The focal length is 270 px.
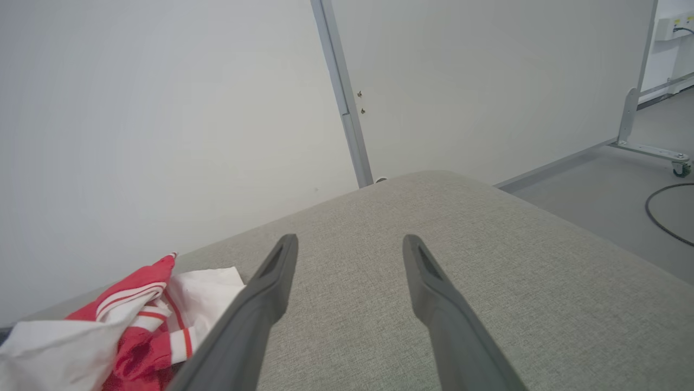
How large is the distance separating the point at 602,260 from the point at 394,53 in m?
0.50

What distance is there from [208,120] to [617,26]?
1106 millimetres

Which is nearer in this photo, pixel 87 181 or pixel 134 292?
pixel 134 292

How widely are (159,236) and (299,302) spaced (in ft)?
1.32

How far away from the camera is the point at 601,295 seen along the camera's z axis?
0.19 m

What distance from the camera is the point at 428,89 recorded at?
1.987 feet

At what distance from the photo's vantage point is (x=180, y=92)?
434 millimetres

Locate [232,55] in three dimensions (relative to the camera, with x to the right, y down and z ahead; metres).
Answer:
(-0.189, -0.231, 0.439)

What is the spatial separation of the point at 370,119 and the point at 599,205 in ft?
2.26

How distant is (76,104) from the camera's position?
0.40m

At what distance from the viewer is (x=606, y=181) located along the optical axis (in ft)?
2.61

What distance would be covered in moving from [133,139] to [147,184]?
3.09 inches

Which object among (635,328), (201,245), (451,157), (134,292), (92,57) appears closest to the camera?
(635,328)

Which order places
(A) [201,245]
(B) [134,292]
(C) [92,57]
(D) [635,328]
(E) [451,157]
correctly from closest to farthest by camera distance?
(D) [635,328] < (B) [134,292] < (C) [92,57] < (A) [201,245] < (E) [451,157]

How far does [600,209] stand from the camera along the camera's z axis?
70.5cm

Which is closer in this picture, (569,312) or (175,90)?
(569,312)

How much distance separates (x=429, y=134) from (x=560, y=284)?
0.49m

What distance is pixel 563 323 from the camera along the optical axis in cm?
18.1

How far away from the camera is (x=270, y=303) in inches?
2.97

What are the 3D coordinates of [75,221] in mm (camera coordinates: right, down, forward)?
(-471, 46, 448)

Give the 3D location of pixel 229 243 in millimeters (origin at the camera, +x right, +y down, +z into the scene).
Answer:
(-165, 69, 378)

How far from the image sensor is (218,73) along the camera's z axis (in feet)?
1.45

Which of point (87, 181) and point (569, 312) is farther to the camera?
point (87, 181)
